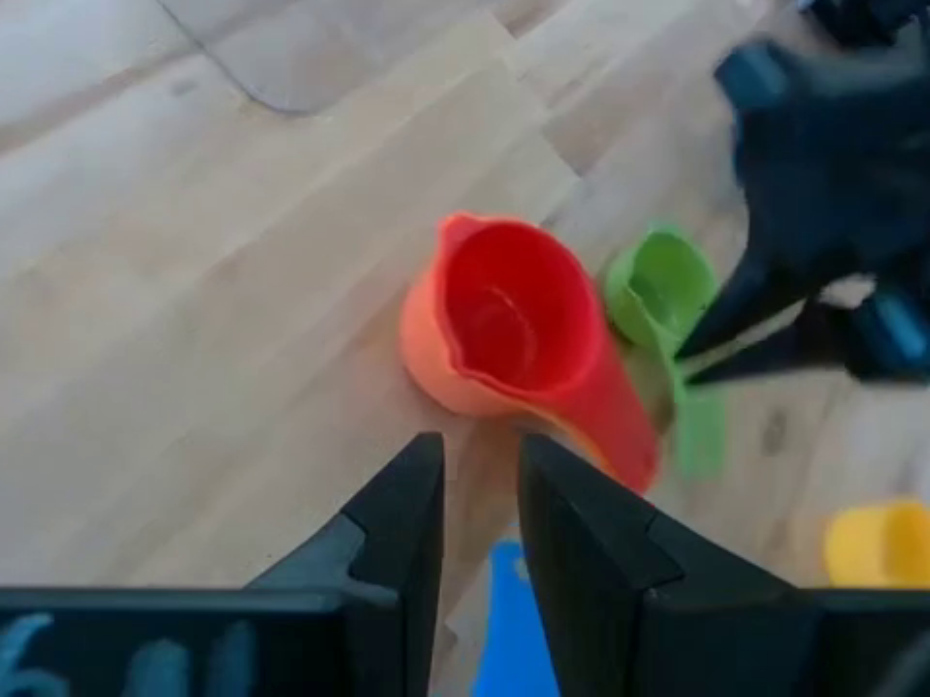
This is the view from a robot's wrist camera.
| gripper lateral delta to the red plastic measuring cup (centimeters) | 2.7 to the right |
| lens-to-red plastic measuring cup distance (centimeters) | 31.4 |
